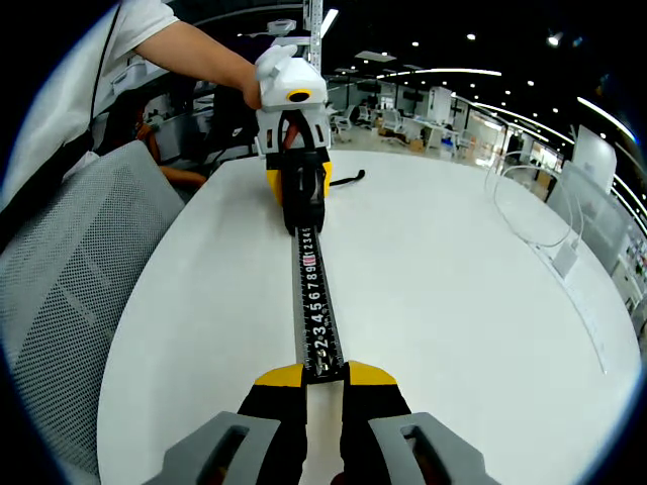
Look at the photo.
Measure the straight-line distance from the spot at pixel x=337, y=247 to the spot at pixel x=195, y=400. In m, please. Digits only.
0.192
I want the one farther from the camera, the spot at pixel x=337, y=247 or the spot at pixel x=363, y=118.
spot at pixel x=363, y=118
Check if the spot at pixel x=187, y=371 is closer to camera than the spot at pixel x=463, y=158. Yes or no?
yes
From the camera, how far is the spot at pixel x=309, y=328 (m)? Digits only.
0.138
Need to know the nearer one: the spot at pixel x=195, y=400 or the spot at pixel x=407, y=178.
spot at pixel x=195, y=400
I want to know how far the spot at pixel x=407, y=178 is from the spot at pixel x=187, y=371. In m, please. Digits only.
0.455
